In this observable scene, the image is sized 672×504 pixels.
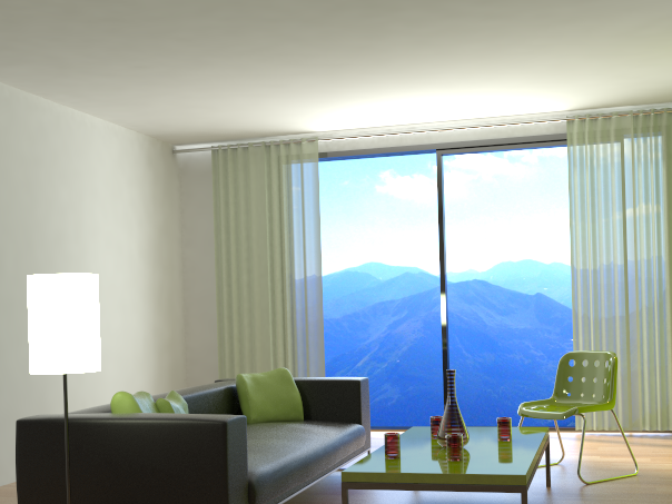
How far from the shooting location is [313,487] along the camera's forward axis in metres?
5.88

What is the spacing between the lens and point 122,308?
26.2ft

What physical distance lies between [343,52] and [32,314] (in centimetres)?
293

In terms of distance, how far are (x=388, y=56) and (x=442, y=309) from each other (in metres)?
2.94

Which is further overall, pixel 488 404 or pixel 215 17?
pixel 488 404

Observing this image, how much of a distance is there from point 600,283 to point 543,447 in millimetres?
3128

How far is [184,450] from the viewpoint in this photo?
408 centimetres

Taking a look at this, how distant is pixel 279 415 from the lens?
616cm

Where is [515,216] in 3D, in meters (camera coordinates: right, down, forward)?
(2.62, -0.51, 14.53)

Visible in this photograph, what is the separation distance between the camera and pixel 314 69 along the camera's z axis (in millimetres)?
6494

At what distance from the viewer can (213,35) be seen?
563 centimetres

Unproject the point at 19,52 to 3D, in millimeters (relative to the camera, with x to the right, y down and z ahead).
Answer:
(-1858, -1165, 5840)

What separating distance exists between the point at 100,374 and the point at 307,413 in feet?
6.71

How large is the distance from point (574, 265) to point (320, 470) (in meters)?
3.74

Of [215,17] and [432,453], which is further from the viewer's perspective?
[215,17]

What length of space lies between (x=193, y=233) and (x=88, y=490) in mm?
5124

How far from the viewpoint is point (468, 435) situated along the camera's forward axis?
4.98 metres

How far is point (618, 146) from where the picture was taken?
8059 mm

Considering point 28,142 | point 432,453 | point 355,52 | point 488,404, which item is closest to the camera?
point 432,453

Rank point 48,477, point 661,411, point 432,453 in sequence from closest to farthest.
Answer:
point 48,477
point 432,453
point 661,411

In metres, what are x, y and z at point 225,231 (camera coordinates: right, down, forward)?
(-1.00, -0.18, 8.93)

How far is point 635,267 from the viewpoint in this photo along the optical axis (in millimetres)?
7958
